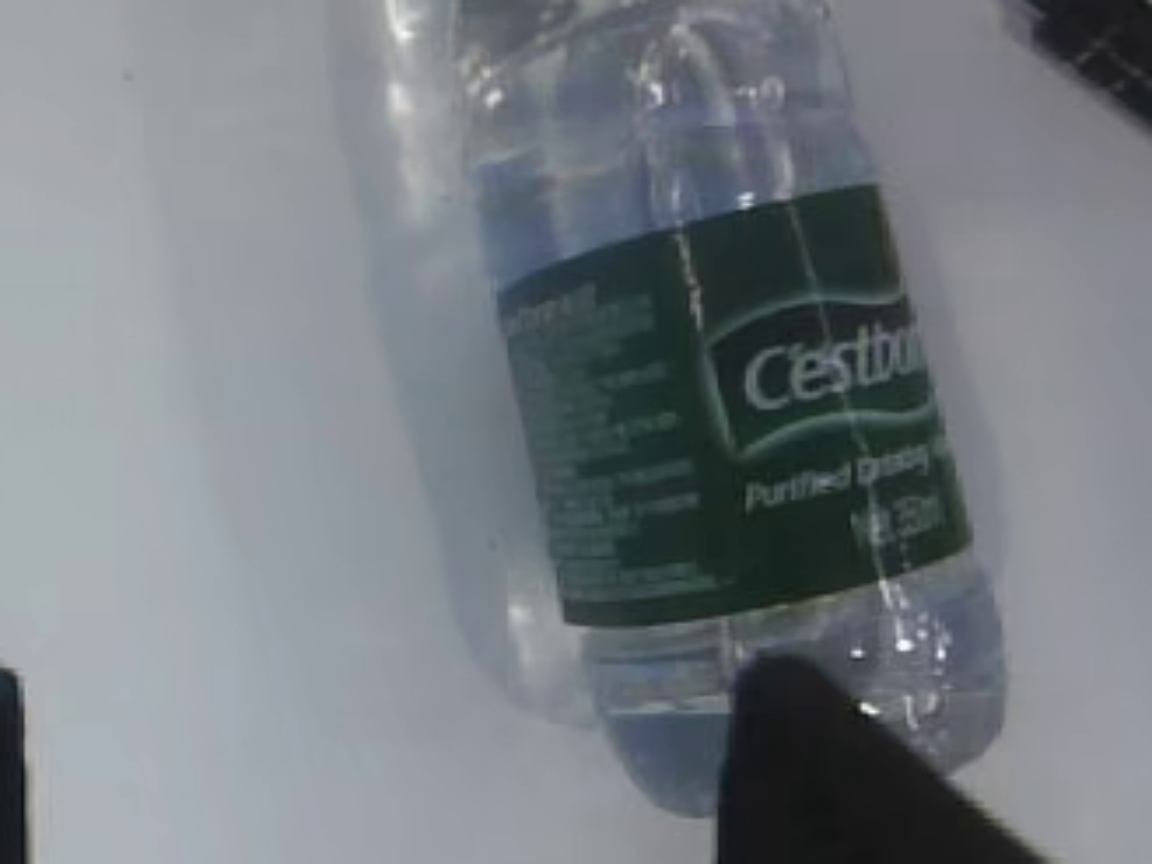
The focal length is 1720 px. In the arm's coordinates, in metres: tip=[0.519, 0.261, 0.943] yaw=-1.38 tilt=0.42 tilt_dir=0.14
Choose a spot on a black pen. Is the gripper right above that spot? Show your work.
Black pen: pixel (1097, 29)
Going straight down, the gripper lands at: (333, 566)
Gap right in the image ≈ 0.127 m
Gap up in the image ≈ 0.092 m
Image right, in the arm's axes = (cos(yaw), sin(yaw)) = (cos(-1.38), sin(-1.38)) = (0.190, -0.982)
Image up, in the arm's axes = (-sin(yaw), cos(yaw)) = (0.982, 0.190)
Move = gap right × image right + gap up × image up = 0.127 × (0.190, -0.982) + 0.092 × (0.982, 0.190) = (0.114, -0.107) m
New position = tip + move = (0.519, 0.261) + (0.114, -0.107) = (0.633, 0.154) m
Distance to move = √(0.114² + (-0.107)²) = 0.156 m
Lined up (within 0.02 m)? 0.156 ≥ 0.02, so no
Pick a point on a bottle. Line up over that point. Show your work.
Bottle: pixel (747, 491)
Going straight down, the gripper lands at: (333, 566)
Gap right in the image ≈ 0.055 m
Gap up in the image ≈ 0.017 m
Image right, in the arm's axes = (cos(yaw), sin(yaw)) = (cos(-1.38), sin(-1.38)) = (0.190, -0.982)
Image up, in the arm's axes = (-sin(yaw), cos(yaw)) = (0.982, 0.190)
Move = gap right × image right + gap up × image up = 0.055 × (0.190, -0.982) + 0.017 × (0.982, 0.190) = (0.027, -0.051) m
New position = tip + move = (0.519, 0.261) + (0.027, -0.051) = (0.546, 0.210) m
Distance to move = √(0.027² + (-0.051)²) = 0.058 m
Lined up before moving (within 0.02 m)? 0.058 ≥ 0.02, so no
